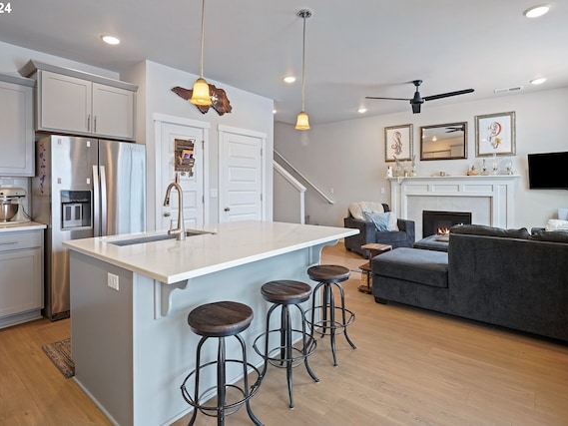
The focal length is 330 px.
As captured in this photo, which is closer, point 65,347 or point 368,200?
point 65,347

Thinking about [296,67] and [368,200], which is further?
[368,200]

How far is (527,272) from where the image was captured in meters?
2.69

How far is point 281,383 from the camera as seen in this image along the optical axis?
215 centimetres

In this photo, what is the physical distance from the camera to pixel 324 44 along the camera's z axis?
3455 mm

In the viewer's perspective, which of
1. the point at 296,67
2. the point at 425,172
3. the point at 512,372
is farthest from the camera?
the point at 425,172

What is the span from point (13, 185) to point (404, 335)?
4164 millimetres

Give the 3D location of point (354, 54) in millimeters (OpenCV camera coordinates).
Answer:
(807, -1807, 3721)

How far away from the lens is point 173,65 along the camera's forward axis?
4.00 meters

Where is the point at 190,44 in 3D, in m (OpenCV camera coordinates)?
(-0.98, -1.77, 3.43)

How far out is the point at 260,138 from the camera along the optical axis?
5.30m

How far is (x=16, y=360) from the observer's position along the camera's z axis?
95.8 inches

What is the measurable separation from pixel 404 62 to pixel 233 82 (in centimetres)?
229

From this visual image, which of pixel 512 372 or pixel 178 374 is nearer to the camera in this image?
pixel 178 374

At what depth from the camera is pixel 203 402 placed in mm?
1955

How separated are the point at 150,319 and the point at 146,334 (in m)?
0.07

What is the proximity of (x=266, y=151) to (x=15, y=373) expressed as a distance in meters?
4.15

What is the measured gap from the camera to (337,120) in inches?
289

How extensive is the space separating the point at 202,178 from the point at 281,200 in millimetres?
2532

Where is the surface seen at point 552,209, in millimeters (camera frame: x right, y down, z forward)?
(4245, -63, 5153)

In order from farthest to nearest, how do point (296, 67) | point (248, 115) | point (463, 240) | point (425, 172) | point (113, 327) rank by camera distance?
point (425, 172) → point (248, 115) → point (296, 67) → point (463, 240) → point (113, 327)

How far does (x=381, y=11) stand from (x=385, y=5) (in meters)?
0.09

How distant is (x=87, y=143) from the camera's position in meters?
3.32
